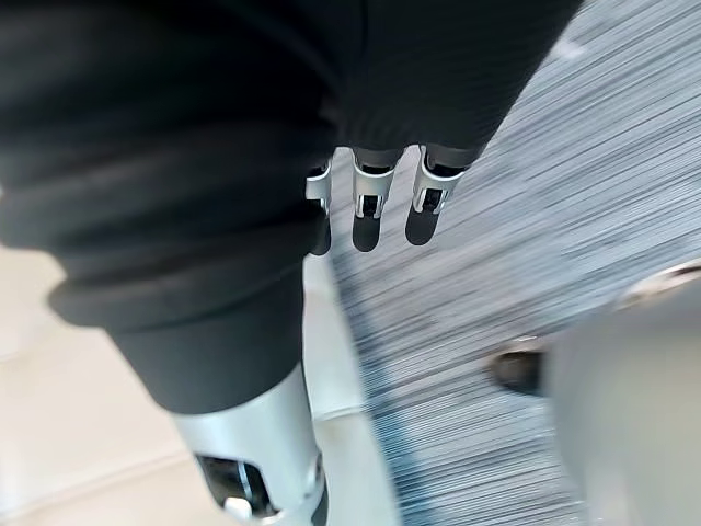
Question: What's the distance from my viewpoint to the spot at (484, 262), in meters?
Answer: About 0.573 m from the camera.

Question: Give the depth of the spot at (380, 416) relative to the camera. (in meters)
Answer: Estimated at 0.587 m.

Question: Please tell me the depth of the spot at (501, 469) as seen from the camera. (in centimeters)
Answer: I'd say 51.2 cm.

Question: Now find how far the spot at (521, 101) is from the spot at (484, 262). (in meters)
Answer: Straight line: 0.309 m.

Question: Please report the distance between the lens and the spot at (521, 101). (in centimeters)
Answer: The camera is 60.7 cm from the spot at (521, 101).

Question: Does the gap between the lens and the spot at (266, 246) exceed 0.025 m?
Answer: yes

